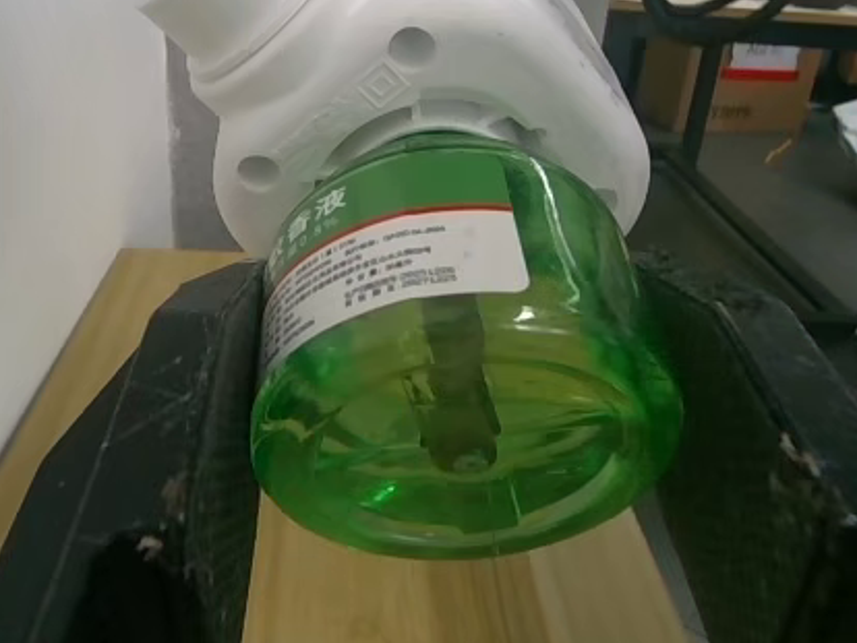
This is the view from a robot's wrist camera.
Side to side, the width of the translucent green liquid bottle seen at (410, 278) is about 1.4 inches.
